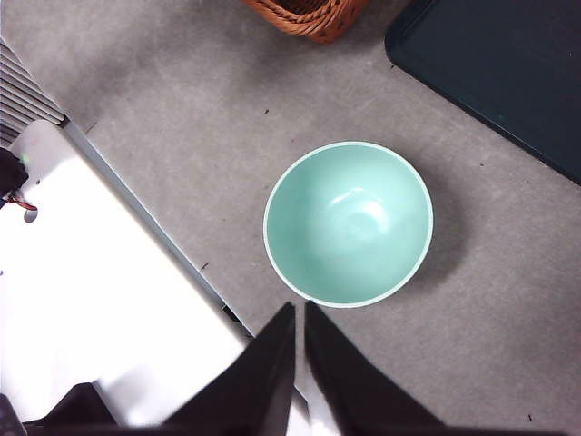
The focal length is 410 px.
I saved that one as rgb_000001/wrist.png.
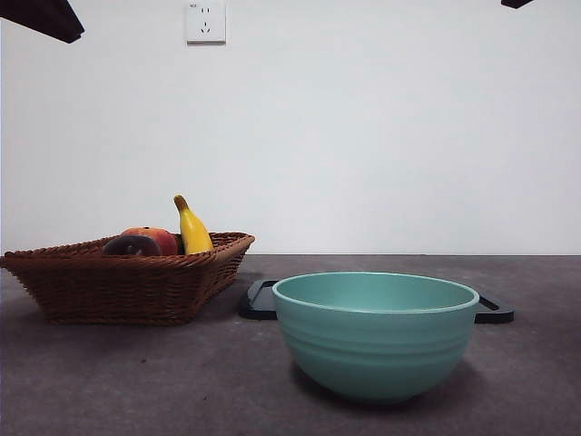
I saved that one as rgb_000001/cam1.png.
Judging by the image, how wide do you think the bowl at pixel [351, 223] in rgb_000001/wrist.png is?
12.2 centimeters

